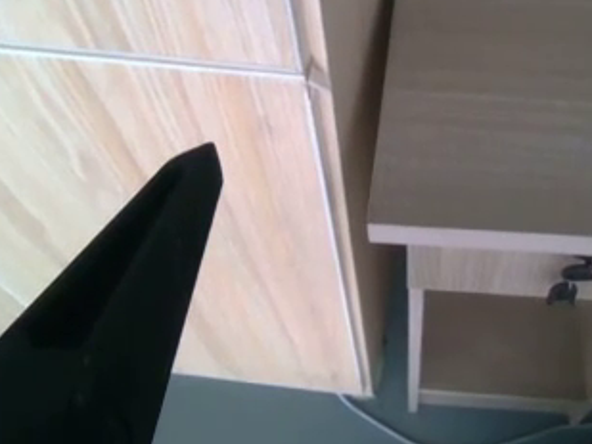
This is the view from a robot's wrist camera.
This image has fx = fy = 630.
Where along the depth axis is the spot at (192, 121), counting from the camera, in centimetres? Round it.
46 centimetres.
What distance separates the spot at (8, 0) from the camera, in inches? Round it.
Around 16 inches.
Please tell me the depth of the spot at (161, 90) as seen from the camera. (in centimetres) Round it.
44 centimetres.
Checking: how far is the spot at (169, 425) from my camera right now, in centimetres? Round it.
Roughly 112 centimetres from the viewpoint.
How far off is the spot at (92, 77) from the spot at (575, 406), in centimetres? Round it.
Approximately 84 centimetres.
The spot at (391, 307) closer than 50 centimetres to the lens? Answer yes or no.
No
